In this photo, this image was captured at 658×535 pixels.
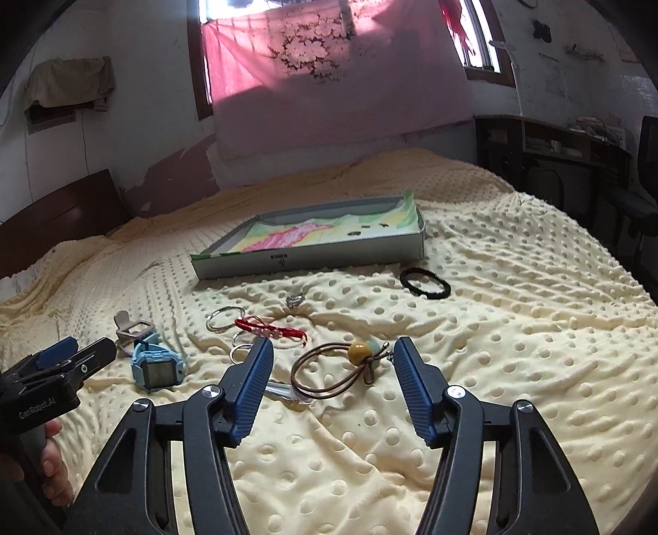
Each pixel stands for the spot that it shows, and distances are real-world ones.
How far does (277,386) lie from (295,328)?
6.5cm

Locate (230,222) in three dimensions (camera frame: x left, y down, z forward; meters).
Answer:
(0.267, -0.146, 0.628)

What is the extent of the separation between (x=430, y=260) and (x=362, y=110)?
1029mm

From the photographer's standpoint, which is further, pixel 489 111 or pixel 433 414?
pixel 489 111

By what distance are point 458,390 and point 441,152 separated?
1275 millimetres

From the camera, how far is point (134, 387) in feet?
0.56

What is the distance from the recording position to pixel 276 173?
3.947ft

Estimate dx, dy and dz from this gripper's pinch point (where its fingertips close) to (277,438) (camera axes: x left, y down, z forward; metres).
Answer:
(0.034, 0.062, 0.001)

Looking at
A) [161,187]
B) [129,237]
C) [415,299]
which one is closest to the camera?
[415,299]

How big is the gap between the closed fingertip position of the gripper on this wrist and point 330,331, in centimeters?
8.7

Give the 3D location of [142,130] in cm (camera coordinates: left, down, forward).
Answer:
(119.6, -93.0, 105.5)

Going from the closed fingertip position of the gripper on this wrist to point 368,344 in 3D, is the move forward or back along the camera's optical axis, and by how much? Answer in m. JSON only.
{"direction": "forward", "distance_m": 0.044}

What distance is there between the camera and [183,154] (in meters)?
1.16

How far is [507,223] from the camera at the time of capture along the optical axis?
0.971 feet

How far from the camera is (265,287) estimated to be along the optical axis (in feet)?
0.94

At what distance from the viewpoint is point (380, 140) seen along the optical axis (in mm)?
1065

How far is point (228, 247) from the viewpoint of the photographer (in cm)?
45.3

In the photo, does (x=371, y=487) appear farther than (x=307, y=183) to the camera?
No

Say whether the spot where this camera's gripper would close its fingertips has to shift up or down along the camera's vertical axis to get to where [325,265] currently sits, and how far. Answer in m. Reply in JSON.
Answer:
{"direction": "up", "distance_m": 0.051}

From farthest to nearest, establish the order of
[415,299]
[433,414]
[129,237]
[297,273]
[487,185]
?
[129,237], [487,185], [297,273], [415,299], [433,414]

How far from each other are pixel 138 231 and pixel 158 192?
1.187 feet

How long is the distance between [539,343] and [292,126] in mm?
1259

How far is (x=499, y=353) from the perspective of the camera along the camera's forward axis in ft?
0.47

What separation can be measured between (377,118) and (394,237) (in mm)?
1018

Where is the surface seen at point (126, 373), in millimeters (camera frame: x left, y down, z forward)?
(213, 100, 184)

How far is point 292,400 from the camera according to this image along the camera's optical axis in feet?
0.54

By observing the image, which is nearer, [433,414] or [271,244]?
[433,414]
